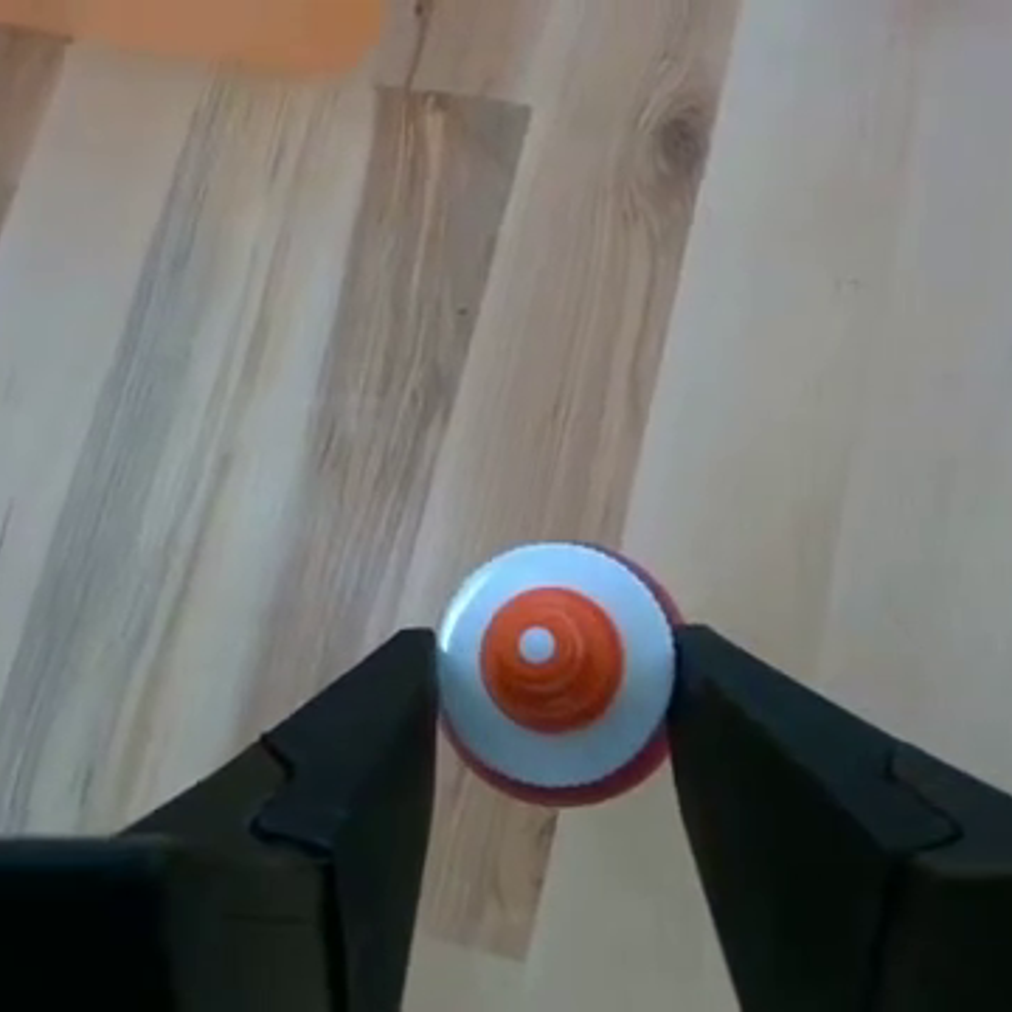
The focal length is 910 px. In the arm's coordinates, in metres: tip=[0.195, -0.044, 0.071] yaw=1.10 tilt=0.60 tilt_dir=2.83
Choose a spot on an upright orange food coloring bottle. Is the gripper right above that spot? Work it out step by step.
Upright orange food coloring bottle: at (549, 676)
Spot straight below the gripper: (559, 674)
Offset right in the picture: about 0.000 m
Offset up in the picture: about -0.001 m
Picture right, in the arm's axes = (cos(yaw), sin(yaw)) = (cos(1.10), sin(1.10)) = (0.454, 0.891)
Picture up, in the arm's axes = (-sin(yaw), cos(yaw)) = (-0.891, 0.454)
Move = offset right * picture right + offset up * picture up = 0.000 * (0.454, 0.891) + (-0.001) * (-0.891, 0.454) = (0.001, 0.000) m
Goal = tip + move = (0.195, -0.044) + (0.001, 0.000) = (0.196, -0.044) m
Distance to move = sqrt(0.001^2 + 0.000^2) = 0.001 m
Lined up (within 0.02 m)? 0.001 < 0.02, so yes
